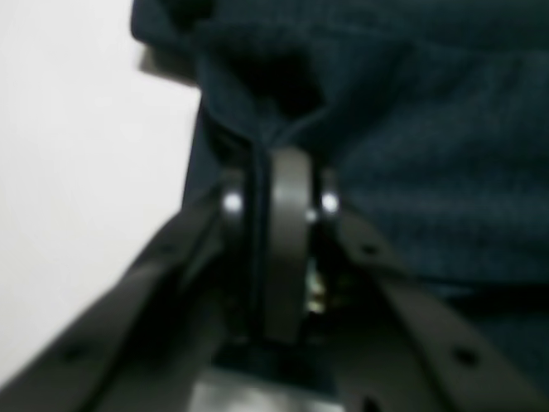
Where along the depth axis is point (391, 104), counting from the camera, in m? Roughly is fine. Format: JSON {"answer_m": 0.13}
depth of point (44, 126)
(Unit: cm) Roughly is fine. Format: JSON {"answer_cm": 14}
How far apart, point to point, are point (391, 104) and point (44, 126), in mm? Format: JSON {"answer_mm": 106}
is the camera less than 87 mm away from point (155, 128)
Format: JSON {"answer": false}
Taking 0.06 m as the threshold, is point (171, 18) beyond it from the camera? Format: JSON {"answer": true}
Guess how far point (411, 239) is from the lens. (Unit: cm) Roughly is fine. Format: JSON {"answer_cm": 12}
